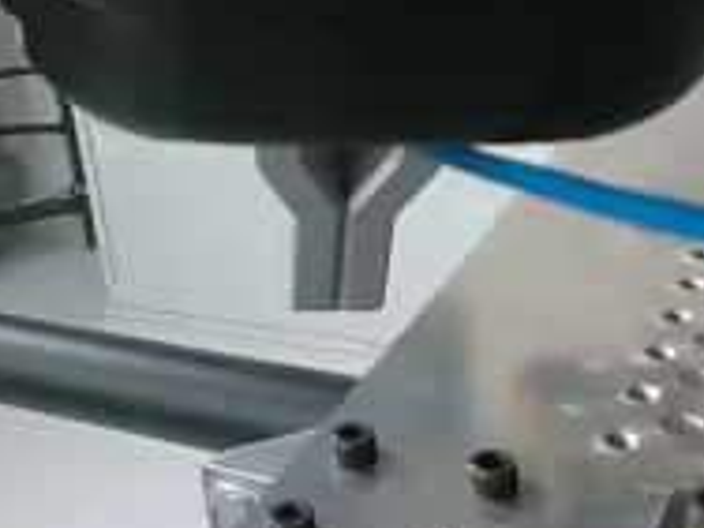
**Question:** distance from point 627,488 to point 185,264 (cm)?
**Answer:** Straight line: 153.5 centimeters.

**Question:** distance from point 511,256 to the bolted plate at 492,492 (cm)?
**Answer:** Straight line: 11.8 centimeters.

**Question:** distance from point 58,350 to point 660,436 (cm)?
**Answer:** Straight line: 19.5 centimeters.

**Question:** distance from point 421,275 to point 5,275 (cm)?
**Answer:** Straight line: 85.2 centimeters.

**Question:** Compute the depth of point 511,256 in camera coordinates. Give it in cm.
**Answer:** 33.5 centimeters from the camera.

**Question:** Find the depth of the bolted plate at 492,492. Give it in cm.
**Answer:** Around 22.9 centimeters.

